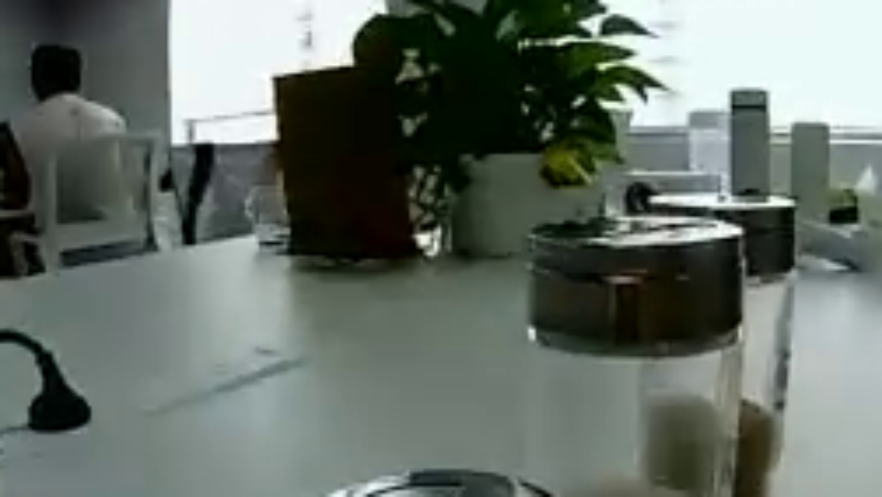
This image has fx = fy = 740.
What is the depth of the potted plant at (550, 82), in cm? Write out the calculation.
Physical size ~ 30.8 cm
Edges: (407, 145), (631, 47)
Size in the image = sqrt((631 - 407)**2 + (145 - 47)**2) = 244 px
Distance from the camera = focal length * physical size / size in the image = 740 * 30.8 / 244 = 93.4 cm
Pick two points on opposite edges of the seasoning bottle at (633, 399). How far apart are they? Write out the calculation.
Physical size ~ 5.0 cm
Edges: (528, 396), (735, 403)
Size in the image = sqrt((735 - 528)**2 + (403 - 396)**2) = 207 px
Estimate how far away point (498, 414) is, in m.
0.387
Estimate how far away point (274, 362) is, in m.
0.495
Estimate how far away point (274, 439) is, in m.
0.361
